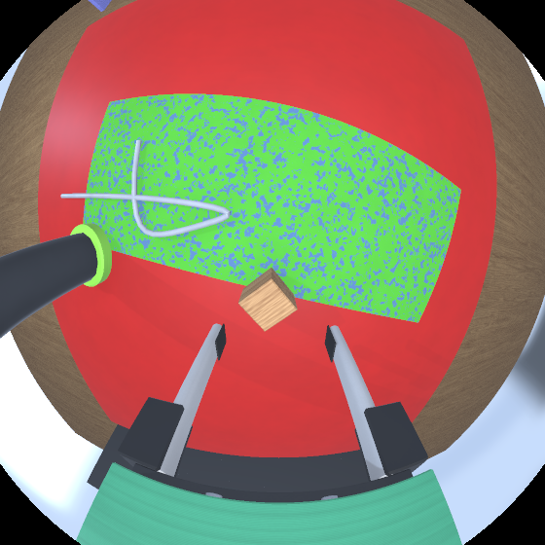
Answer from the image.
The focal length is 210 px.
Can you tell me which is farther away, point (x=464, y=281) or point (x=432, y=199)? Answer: Point (x=464, y=281)
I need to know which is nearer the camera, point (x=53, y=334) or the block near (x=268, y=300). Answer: The block near (x=268, y=300)
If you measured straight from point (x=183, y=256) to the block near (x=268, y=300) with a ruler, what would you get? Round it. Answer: 11 cm
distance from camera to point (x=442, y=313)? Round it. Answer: 25 cm
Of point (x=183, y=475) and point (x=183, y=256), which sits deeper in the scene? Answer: Point (x=183, y=475)
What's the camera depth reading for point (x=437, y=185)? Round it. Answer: 20 cm
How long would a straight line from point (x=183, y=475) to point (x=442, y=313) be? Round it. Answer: 68 cm
